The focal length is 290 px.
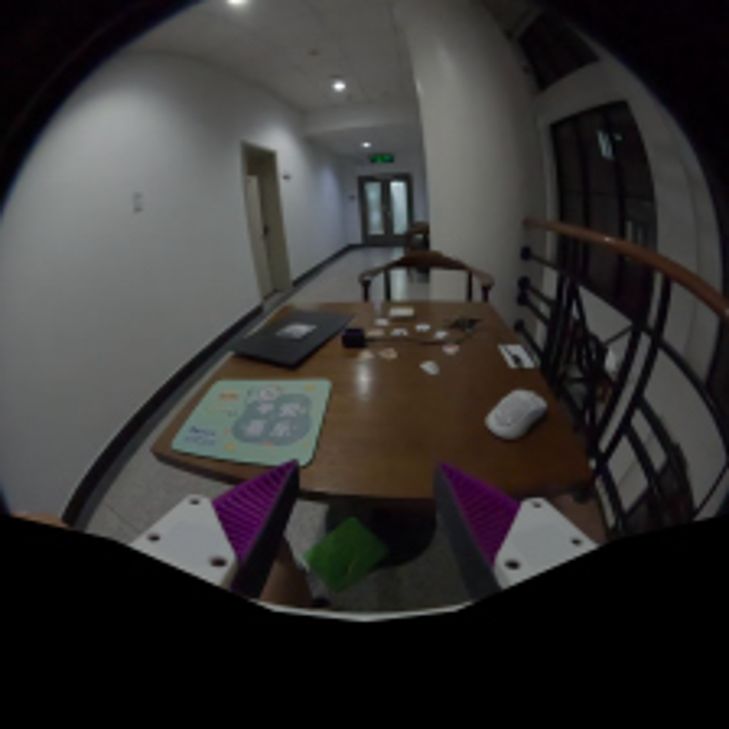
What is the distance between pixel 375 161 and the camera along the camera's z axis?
574.3 centimetres

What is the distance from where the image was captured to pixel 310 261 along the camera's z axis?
15.615 ft

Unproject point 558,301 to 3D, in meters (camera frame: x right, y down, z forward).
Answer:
(0.905, -0.293, 1.087)

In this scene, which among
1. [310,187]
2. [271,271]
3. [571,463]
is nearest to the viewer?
[571,463]

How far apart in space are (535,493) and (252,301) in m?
3.289

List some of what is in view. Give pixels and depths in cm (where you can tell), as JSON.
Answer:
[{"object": "white mouse", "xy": [515, 411], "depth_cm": 37.5}, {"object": "brown wooden table", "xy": [408, 440], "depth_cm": 39.4}, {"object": "laptop", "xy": [288, 336], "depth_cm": 71.1}, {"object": "railing", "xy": [626, 278]}]

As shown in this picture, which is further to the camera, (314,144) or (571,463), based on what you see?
(314,144)

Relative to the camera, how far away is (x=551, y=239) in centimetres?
387.0

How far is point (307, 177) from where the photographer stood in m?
4.040

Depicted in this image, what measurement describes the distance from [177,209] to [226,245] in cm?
79.1

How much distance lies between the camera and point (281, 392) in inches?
20.34

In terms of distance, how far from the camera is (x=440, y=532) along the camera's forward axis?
93.1cm

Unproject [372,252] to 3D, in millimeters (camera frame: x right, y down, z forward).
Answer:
(184, -2694, 6548)

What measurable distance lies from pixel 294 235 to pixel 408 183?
380.3 cm

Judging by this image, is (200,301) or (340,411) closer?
(340,411)

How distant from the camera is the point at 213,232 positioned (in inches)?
85.05

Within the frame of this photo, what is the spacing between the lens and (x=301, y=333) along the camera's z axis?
725mm

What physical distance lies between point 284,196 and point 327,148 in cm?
247.5
